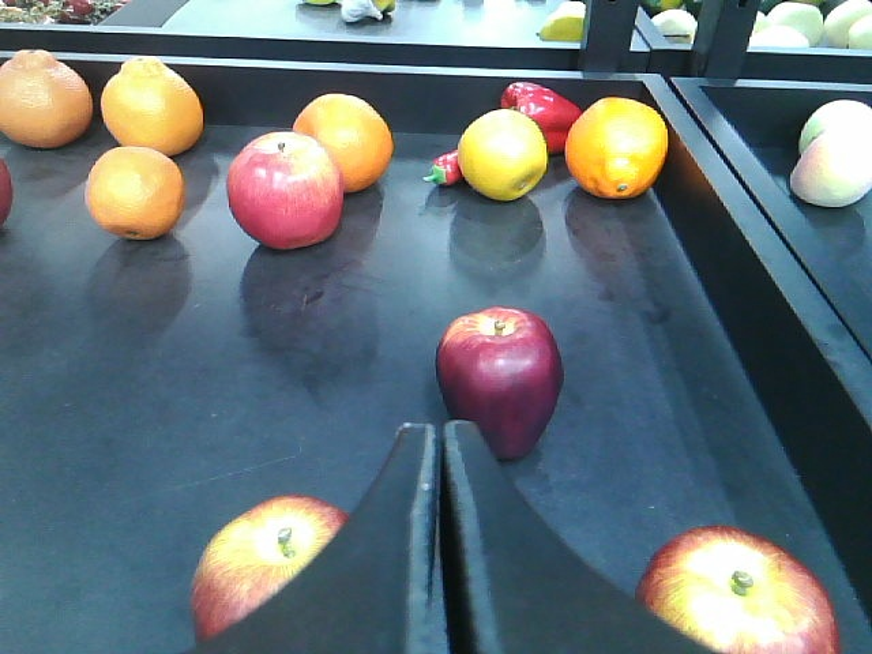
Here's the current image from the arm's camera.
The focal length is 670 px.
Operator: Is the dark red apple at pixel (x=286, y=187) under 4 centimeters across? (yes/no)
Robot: no
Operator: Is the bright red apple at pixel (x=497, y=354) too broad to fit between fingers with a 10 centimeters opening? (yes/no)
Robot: no
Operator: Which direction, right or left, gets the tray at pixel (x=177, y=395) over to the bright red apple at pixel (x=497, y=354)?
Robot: right
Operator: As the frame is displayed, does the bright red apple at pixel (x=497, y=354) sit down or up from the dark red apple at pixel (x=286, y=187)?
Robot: down
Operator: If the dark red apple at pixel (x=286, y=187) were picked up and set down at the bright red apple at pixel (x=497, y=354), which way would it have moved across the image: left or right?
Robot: right
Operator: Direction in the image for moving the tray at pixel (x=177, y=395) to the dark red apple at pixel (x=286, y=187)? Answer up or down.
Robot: up
